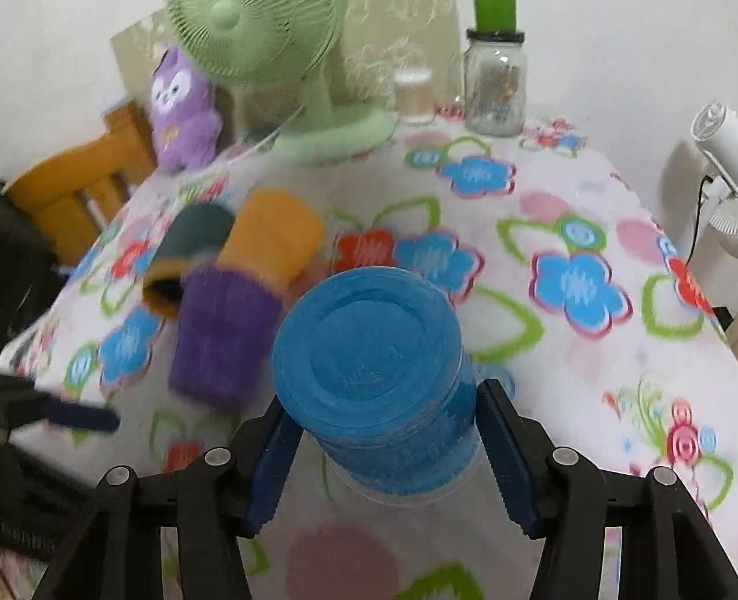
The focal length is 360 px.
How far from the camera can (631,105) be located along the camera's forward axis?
43.7cm

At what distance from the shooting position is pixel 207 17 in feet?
0.821

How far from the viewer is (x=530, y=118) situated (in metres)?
0.440

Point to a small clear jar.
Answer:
(414, 94)

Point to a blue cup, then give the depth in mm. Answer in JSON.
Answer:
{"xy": [376, 363], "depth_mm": 93}

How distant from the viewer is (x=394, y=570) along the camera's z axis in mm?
136

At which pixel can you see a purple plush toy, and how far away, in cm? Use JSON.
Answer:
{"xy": [182, 108], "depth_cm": 43.2}

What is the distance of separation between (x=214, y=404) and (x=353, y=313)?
0.489ft

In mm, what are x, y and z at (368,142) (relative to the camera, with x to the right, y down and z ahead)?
(-3, -199, 421)

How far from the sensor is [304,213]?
9.65 inches

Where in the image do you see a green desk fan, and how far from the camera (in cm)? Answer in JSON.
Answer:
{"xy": [260, 15], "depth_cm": 24.7}

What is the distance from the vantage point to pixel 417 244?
0.285 meters

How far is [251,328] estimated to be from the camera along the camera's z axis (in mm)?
196

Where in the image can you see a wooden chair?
(81, 189)

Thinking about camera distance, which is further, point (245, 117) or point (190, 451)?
point (245, 117)

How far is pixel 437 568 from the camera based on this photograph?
13.3 cm

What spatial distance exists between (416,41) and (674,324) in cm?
49.7

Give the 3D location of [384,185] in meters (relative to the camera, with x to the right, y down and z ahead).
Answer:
(0.015, -0.117, 0.354)

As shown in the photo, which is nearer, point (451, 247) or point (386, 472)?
point (386, 472)

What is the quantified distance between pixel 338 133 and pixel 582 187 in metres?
0.301

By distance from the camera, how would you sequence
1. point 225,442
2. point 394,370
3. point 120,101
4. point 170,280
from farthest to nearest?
point 120,101
point 170,280
point 225,442
point 394,370

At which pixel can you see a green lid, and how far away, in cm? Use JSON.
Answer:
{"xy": [496, 14], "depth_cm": 29.2}

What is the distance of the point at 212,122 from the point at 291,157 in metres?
0.173
